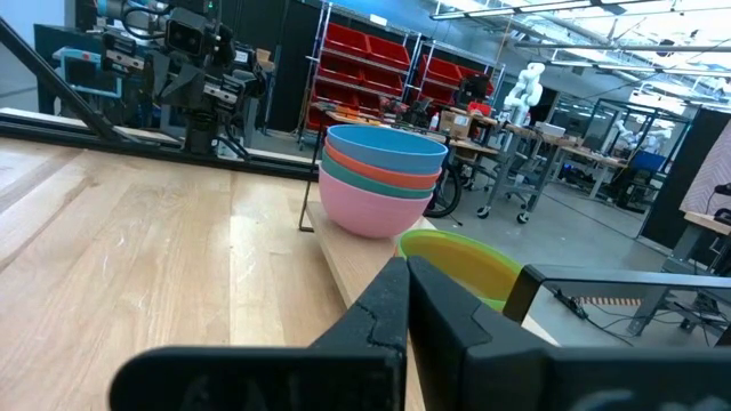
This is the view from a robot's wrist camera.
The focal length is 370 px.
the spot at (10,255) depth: 0.337 m
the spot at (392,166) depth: 0.393 m
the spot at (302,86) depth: 4.642 m
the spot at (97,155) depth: 0.608 m
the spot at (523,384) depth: 0.040 m
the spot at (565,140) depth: 3.762 m
